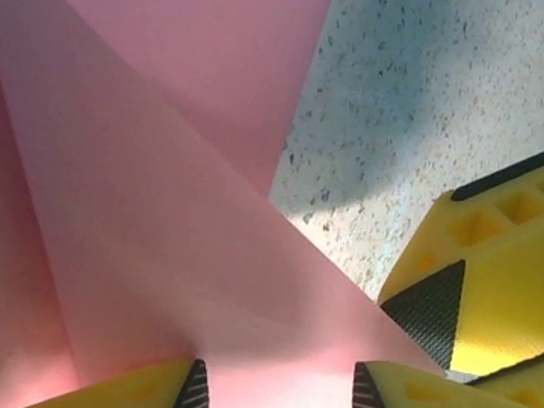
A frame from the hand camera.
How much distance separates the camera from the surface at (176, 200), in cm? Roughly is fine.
10 centimetres
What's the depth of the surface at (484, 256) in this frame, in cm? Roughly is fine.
12 centimetres
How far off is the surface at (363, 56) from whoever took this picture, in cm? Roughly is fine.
16 centimetres
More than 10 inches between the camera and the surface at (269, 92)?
no
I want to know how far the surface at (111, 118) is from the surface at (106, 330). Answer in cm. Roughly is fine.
4 centimetres
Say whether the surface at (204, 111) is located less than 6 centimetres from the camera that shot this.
no
